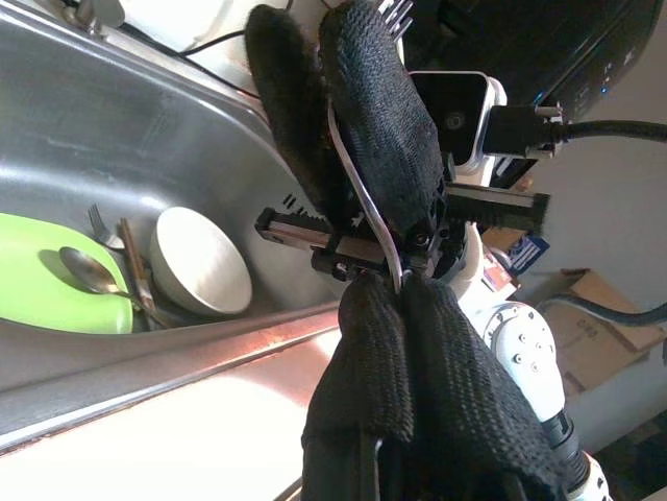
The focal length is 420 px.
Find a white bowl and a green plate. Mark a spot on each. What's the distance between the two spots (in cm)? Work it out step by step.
White bowl: at (201, 262), depth ≈ 56.3 cm
Green plate: at (47, 287), depth ≈ 39.0 cm
Gap across the image ≈ 9.2 cm
Depth gap = 56.3 - 39.0 = 17.3 cm
Distance = √(gap across the image² + depth gap²) = √(9.2² + 17.3²) = 19.6 cm
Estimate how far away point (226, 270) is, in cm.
57.0
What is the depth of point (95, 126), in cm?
50.2
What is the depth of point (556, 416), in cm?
24.1
